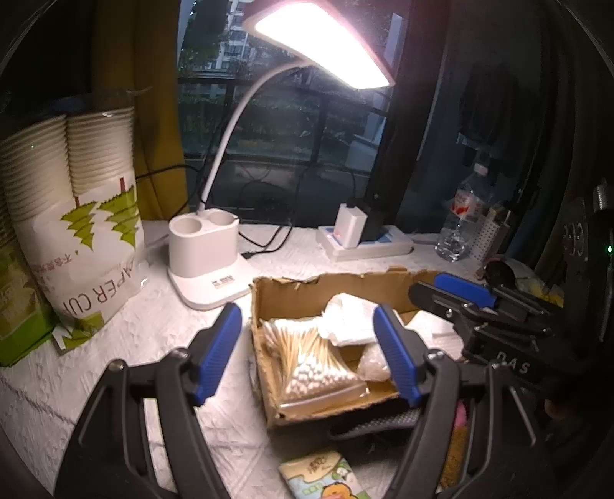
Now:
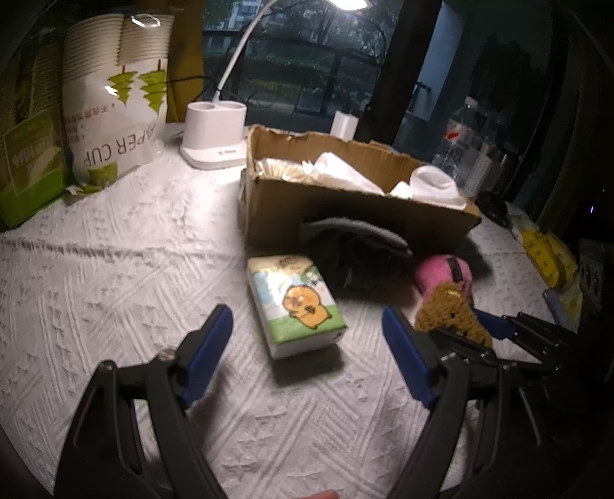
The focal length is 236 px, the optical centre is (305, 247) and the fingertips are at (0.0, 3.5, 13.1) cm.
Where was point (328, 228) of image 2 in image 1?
[356, 436]
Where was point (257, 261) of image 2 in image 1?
[289, 467]
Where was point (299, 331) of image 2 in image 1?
out of view
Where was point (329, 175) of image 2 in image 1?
[348, 341]
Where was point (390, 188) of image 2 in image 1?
[409, 316]
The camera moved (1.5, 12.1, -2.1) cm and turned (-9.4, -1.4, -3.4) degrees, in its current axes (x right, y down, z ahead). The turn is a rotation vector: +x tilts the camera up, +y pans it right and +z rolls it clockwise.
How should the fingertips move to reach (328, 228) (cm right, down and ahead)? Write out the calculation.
Same point in image 1: (356, 436)
Lens distortion: too large to triangulate
Estimated depth ≈ 15.8 cm
Right of the camera = (x − centre x) × depth / focal length = (328 − 305) × 15.8 / 236 = 1.5 cm
Down from the camera = (y − centre y) × depth / focal length = (228 − 247) × 15.8 / 236 = -1.3 cm
From the fingertips = (right, down, depth) − fingertips = (1.5, -1.3, 15.8) − (0.0, 3.5, 13.1) = (1.5, -4.8, 2.7) cm
Between the fingers? no
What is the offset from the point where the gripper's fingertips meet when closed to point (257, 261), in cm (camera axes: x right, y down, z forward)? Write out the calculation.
Same point in image 1: (289, 467)
Lens distortion: too large to triangulate
Estimated depth ≈ 15.2 cm
Right of the camera = (x − centre x) × depth / focal length = (257 − 305) × 15.2 / 236 = -3.1 cm
Down from the camera = (y − centre y) × depth / focal length = (261 − 247) × 15.2 / 236 = 0.9 cm
From the fingertips = (right, down, depth) − fingertips = (-3.1, 0.9, 15.2) − (0.0, 3.5, 13.1) = (-3.1, -2.6, 2.1) cm
Between the fingers? no
